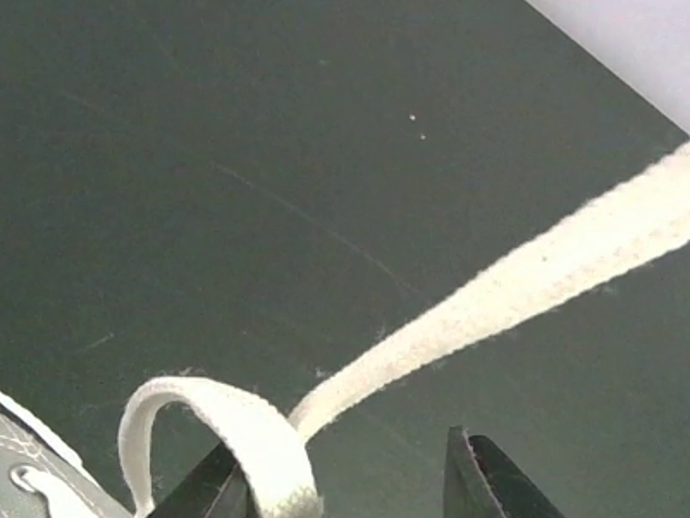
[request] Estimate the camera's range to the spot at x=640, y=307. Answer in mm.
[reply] 404 mm.
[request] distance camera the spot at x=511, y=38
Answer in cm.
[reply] 49.7 cm.
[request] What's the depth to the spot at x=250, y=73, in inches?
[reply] 13.8 in.
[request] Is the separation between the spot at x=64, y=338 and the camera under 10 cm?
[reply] No.
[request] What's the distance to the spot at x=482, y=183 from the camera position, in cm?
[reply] 39.3 cm.
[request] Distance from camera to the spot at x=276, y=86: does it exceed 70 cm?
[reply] No.
